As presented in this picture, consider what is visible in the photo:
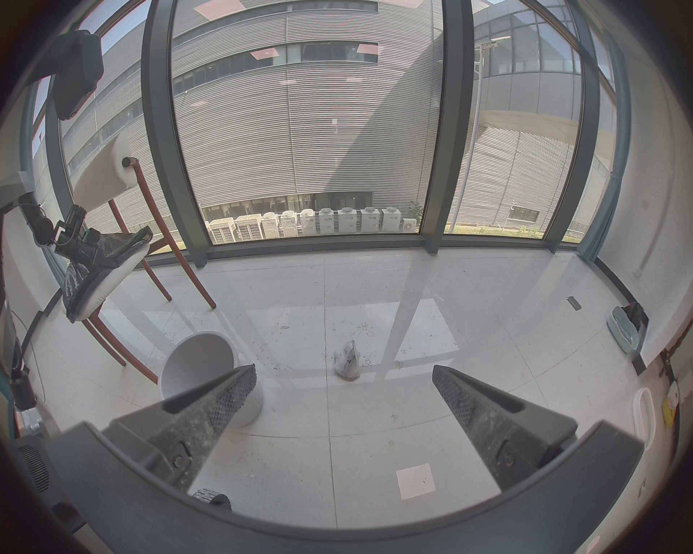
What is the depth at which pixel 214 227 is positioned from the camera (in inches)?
40.10

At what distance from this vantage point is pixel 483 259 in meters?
1.08

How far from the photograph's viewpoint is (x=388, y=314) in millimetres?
771

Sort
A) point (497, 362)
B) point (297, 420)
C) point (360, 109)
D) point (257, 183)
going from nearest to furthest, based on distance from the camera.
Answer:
point (297, 420)
point (497, 362)
point (360, 109)
point (257, 183)

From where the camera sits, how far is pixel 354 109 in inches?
28.39

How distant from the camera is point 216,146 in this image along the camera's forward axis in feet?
2.42

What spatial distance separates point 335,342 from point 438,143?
3.715 ft

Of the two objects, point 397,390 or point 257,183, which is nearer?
point 397,390

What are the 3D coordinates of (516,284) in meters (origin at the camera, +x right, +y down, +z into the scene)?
(1.046, 0.040, 0.892)

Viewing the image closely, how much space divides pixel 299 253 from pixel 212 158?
2.460 ft

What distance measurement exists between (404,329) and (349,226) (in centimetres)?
70.0

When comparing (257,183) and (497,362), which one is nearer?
(497,362)

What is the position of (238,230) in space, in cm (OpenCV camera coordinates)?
(-67.9, -30.2, 106.0)

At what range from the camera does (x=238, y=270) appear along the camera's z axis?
987mm

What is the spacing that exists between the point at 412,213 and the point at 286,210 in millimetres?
774

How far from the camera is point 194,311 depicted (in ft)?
2.47

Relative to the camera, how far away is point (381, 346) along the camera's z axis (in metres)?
0.66

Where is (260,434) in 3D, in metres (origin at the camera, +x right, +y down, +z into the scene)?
(-0.252, 0.465, 0.422)

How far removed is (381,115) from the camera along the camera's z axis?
747 millimetres

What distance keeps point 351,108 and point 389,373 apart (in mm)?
1167

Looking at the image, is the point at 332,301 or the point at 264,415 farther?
the point at 332,301

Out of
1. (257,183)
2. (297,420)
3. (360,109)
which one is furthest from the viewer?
(257,183)

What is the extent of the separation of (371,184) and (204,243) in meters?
1.10
